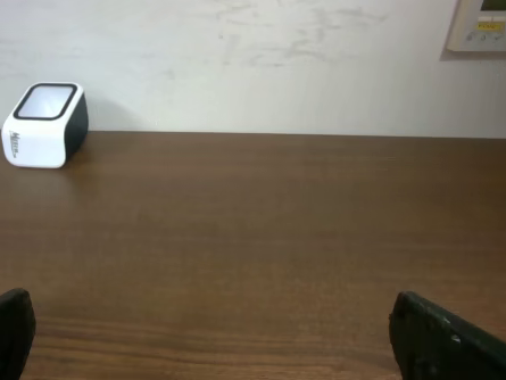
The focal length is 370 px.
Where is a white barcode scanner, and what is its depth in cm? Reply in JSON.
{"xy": [46, 124], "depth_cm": 49.7}
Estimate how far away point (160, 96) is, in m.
0.61
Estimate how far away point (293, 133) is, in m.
0.63
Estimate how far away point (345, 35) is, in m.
0.55
